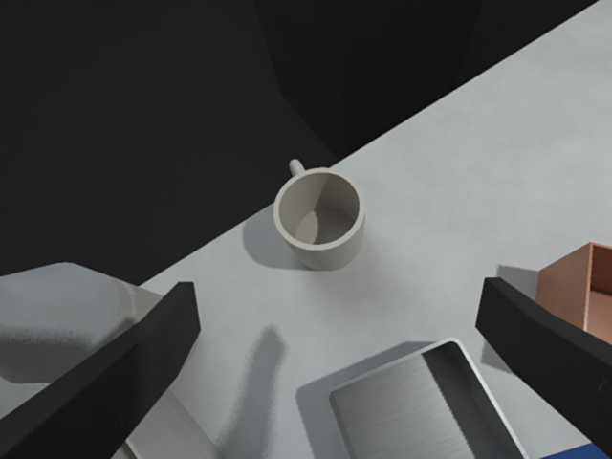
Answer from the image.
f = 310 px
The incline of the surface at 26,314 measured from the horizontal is 59 deg.
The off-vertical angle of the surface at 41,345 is 31 deg.
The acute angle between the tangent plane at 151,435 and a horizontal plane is 90 deg.
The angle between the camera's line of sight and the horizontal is 64 deg.
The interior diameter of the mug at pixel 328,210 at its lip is 6.3 cm.
